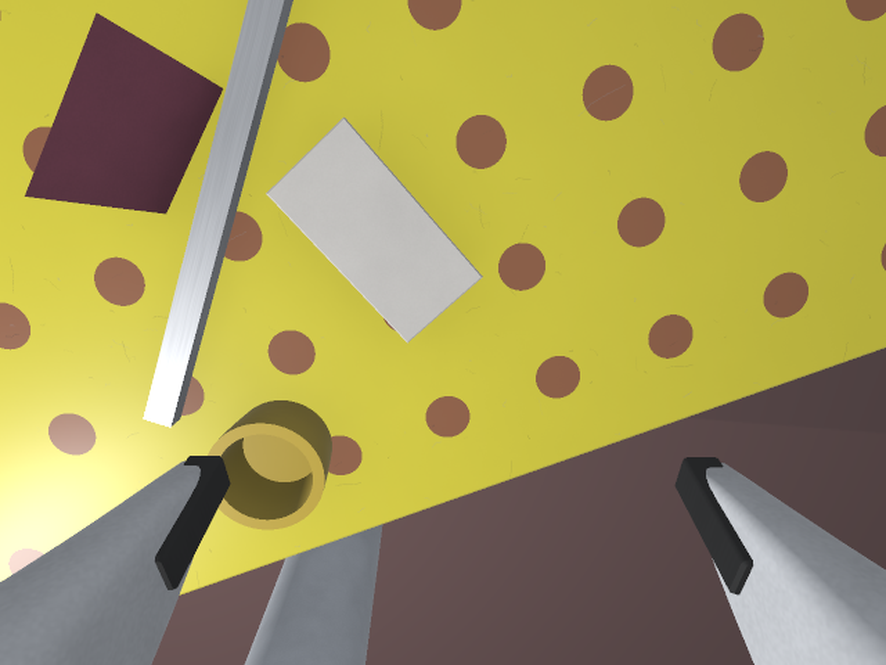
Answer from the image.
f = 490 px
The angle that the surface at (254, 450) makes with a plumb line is 90°.
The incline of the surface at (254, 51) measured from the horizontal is 0°.
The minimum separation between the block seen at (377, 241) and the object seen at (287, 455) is 6cm.
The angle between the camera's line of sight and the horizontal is 76°.
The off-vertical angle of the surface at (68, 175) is 11°.
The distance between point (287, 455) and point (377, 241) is 11cm.
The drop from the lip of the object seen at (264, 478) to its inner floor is 3cm.
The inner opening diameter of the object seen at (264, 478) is 4cm.
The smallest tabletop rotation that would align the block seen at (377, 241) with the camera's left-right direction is 49°.
